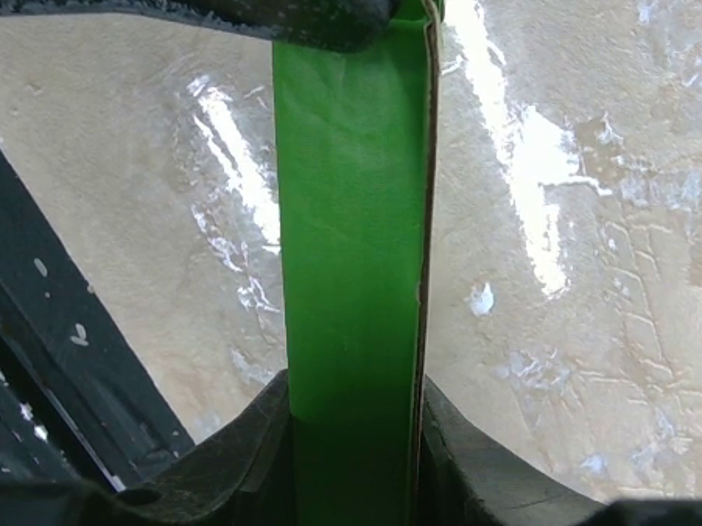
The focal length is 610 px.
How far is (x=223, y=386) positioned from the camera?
19.9 centimetres

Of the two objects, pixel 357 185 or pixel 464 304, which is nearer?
pixel 357 185

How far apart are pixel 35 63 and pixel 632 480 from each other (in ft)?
0.76

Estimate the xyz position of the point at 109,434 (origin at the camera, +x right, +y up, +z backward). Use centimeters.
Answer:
(-8.6, -6.2, -21.6)

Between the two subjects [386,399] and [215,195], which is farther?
[215,195]

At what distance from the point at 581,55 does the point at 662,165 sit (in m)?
0.04

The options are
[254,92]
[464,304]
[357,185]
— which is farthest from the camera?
[464,304]

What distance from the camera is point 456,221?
0.18 meters

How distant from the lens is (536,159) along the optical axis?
174mm

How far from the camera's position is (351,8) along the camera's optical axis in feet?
0.21

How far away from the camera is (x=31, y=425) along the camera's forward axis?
0.657 feet

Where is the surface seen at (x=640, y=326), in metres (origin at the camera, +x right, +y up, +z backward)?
(0.092, -0.020, -0.191)

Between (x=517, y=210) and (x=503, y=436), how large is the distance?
3.11 inches

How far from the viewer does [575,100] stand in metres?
0.17

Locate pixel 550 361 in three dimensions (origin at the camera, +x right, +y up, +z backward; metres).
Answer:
(0.065, -0.032, -0.196)

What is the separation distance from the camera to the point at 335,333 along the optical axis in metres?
0.10

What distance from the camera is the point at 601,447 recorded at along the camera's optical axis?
20.7cm

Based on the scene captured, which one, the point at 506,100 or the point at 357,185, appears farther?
the point at 506,100

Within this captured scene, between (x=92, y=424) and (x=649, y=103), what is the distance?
0.675 ft

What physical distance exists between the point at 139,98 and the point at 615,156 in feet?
0.44

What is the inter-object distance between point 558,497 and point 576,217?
12.5cm

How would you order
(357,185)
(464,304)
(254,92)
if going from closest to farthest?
(357,185), (254,92), (464,304)

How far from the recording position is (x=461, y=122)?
0.17 metres
